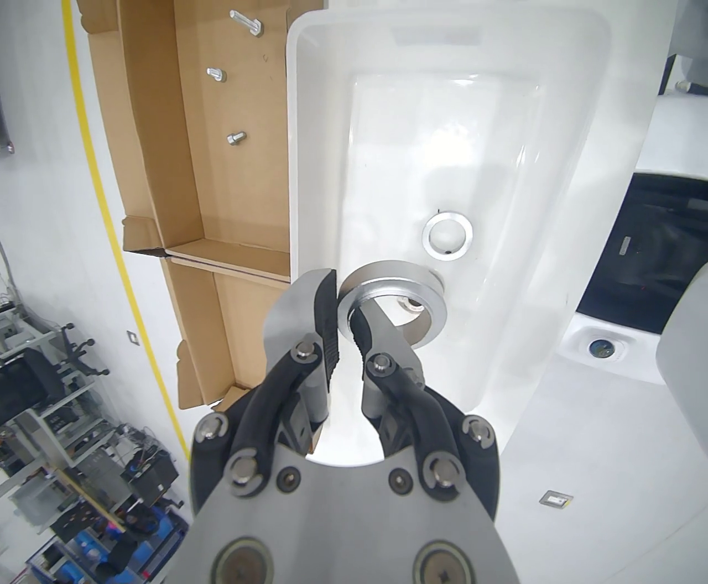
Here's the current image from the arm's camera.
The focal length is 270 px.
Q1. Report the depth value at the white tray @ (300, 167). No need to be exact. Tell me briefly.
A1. Roughly 22 centimetres from the viewpoint.

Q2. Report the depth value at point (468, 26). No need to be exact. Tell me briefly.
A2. Roughly 15 centimetres from the viewpoint.

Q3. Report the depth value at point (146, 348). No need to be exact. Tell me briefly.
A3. Roughly 209 centimetres from the viewpoint.

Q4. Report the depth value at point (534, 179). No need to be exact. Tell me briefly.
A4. Roughly 23 centimetres from the viewpoint.

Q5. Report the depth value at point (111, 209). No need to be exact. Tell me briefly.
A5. Roughly 156 centimetres from the viewpoint.

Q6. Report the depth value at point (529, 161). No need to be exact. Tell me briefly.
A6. Roughly 23 centimetres from the viewpoint.

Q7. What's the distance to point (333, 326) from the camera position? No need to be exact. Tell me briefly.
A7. The depth is 12 centimetres.

